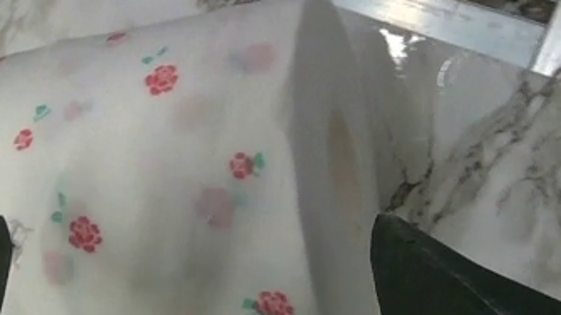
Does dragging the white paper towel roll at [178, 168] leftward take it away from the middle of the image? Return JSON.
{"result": "yes"}
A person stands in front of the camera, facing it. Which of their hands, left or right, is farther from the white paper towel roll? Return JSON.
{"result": "left"}
